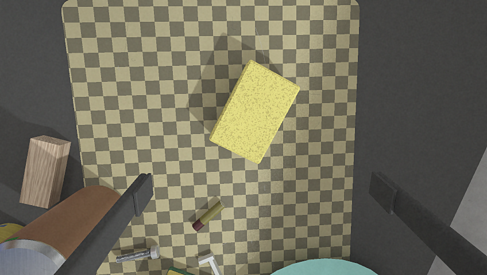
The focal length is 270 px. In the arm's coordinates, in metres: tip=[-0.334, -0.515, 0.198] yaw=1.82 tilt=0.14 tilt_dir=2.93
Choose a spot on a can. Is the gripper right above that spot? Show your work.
Can: at (55, 233)
Spot straight below the gripper: (241, 135)
Gap right in the picture ≈ -0.146 m
Gap up in the picture ≈ -0.064 m
Picture right, in the arm's axes = (cos(yaw), sin(yaw)) = (cos(1.82), sin(1.82)) = (-0.247, 0.969)
Picture up, in the arm's axes = (-sin(yaw), cos(yaw)) = (-0.969, -0.247)
Move = gap right · picture right + gap up · picture up = -0.146 · (-0.247, 0.969) + (-0.064) · (-0.969, -0.247) = (0.098, -0.126) m
New position = tip + move = (-0.334, -0.515) + (0.098, -0.126) = (-0.236, -0.641) m
Distance to move = √(0.098² + (-0.126)²) = 0.160 m
Lined up (within 0.02 m)? 0.160 ≥ 0.02, so no
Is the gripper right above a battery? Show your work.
Battery: at (208, 215)
Spot straight below the gripper: (241, 135)
Gap right in the picture ≈ -0.036 m
Gap up in the picture ≈ -0.098 m
Picture right, in the arm's axes = (cos(yaw), sin(yaw)) = (cos(1.82), sin(1.82)) = (-0.247, 0.969)
Picture up, in the arm's axes = (-sin(yaw), cos(yaw)) = (-0.969, -0.247)
Move = gap right · picture right + gap up · picture up = -0.036 · (-0.247, 0.969) + (-0.098) · (-0.969, -0.247) = (0.104, -0.011) m
New position = tip + move = (-0.334, -0.515) + (0.104, -0.011) = (-0.230, -0.526) m
Distance to move = √(0.104² + (-0.011)²) = 0.105 m
Lined up (within 0.02 m)? 0.105 ≥ 0.02, so no
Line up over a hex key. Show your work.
Hex key: at (211, 263)
Spot straight below the gripper: (241, 135)
Gap right in the picture ≈ -0.034 m
Gap up in the picture ≈ -0.161 m
Picture right, in the arm's axes = (cos(yaw), sin(yaw)) = (cos(1.82), sin(1.82)) = (-0.247, 0.969)
Picture up, in the arm's axes = (-sin(yaw), cos(yaw)) = (-0.969, -0.247)
Move = gap right · picture right + gap up · picture up = -0.034 · (-0.247, 0.969) + (-0.161) · (-0.969, -0.247) = (0.164, 0.007) m
New position = tip + move = (-0.334, -0.515) + (0.164, 0.007) = (-0.170, -0.508) m
Distance to move = √(0.164² + 0.007²) = 0.164 m
Lined up to begin with (within 0.02 m)? 0.164 ≥ 0.02, so no
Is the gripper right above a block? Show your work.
Block: at (44, 171)
Spot straight below the gripper: (241, 135)
Gap right in the picture ≈ -0.204 m
Gap up in the picture ≈ -0.038 m
Picture right, in the arm's axes = (cos(yaw), sin(yaw)) = (cos(1.82), sin(1.82)) = (-0.247, 0.969)
Picture up, in the arm's axes = (-sin(yaw), cos(yaw)) = (-0.969, -0.247)
Move = gap right · picture right + gap up · picture up = -0.204 · (-0.247, 0.969) + (-0.038) · (-0.969, -0.247) = (0.087, -0.188) m
New position = tip + move = (-0.334, -0.515) + (0.087, -0.188) = (-0.247, -0.703) m
Distance to move = √(0.087² + (-0.188)²) = 0.207 m
Lined up (within 0.02 m)? 0.207 ≥ 0.02, so no
